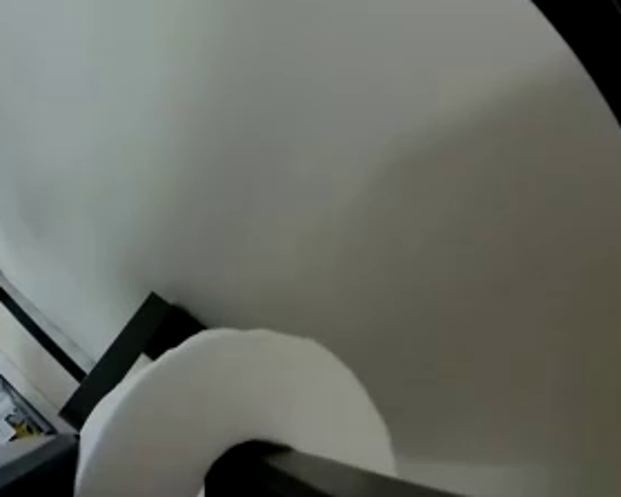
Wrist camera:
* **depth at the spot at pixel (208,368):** 0.079 meters
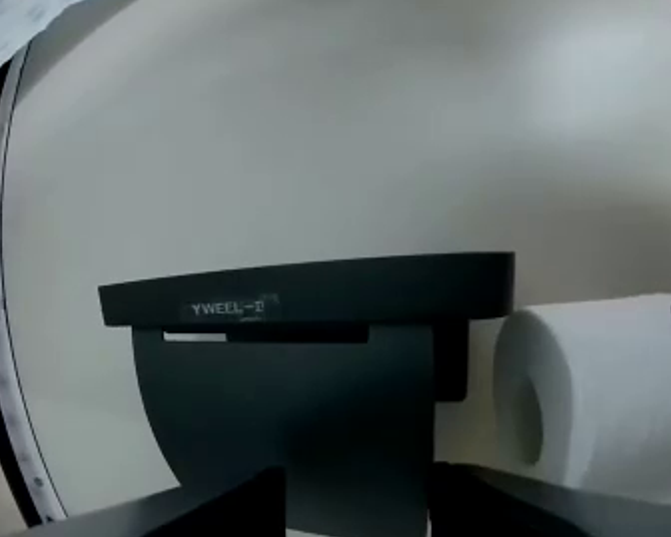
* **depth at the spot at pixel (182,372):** 0.112 meters
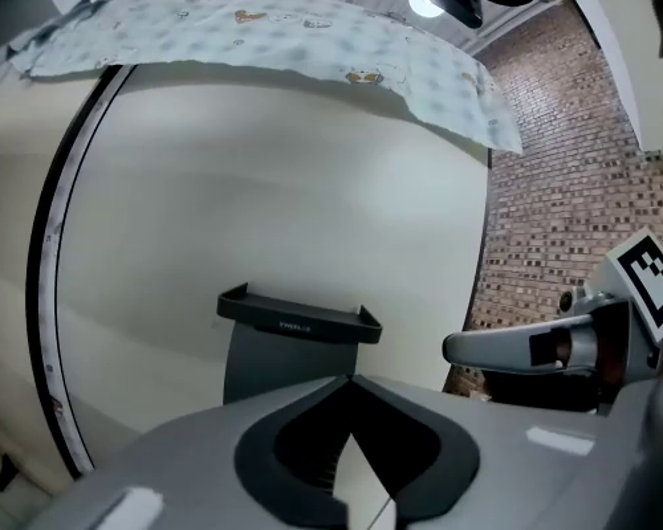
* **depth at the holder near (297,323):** 0.189 meters
